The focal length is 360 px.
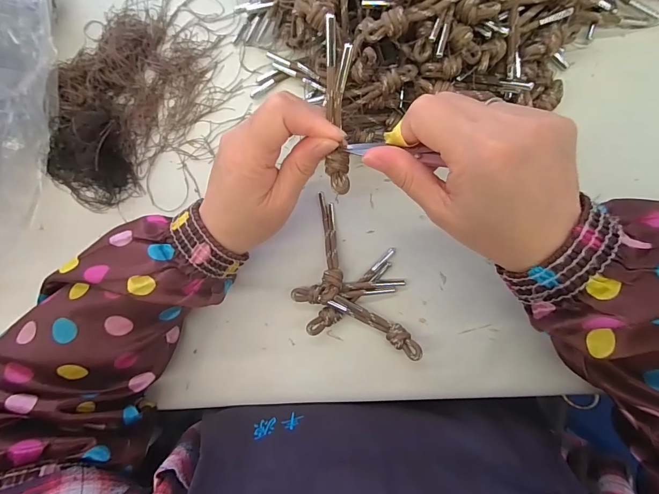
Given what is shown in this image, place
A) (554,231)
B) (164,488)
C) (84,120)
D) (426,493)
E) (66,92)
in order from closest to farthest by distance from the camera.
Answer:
(554,231), (426,493), (164,488), (84,120), (66,92)

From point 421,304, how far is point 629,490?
0.168 meters

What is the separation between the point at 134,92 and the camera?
13.07 inches

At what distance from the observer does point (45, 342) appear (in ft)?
0.801

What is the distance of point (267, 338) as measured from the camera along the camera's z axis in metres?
0.306

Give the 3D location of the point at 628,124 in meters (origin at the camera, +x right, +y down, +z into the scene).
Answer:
(0.232, -0.095, 0.278)

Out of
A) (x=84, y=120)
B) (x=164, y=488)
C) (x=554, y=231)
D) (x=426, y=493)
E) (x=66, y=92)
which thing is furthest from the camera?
(x=66, y=92)

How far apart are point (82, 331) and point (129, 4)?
0.309 metres

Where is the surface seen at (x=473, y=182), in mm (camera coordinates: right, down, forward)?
(68, -30, 169)

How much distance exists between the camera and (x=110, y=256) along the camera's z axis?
245mm

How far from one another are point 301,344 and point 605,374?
207 millimetres

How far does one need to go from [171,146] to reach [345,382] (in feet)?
0.848

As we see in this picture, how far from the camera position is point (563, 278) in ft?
0.604

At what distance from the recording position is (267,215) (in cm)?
22.8

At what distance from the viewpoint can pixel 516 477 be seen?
22.7 cm

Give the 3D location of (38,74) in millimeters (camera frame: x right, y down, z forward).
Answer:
(-250, -148, 308)

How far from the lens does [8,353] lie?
0.800ft

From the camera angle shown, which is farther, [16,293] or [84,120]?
[16,293]

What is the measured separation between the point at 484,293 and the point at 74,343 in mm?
300

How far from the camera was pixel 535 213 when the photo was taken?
0.579 feet

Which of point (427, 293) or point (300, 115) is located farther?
point (427, 293)

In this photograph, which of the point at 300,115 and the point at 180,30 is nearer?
the point at 300,115

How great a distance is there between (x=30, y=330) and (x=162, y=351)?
0.291ft
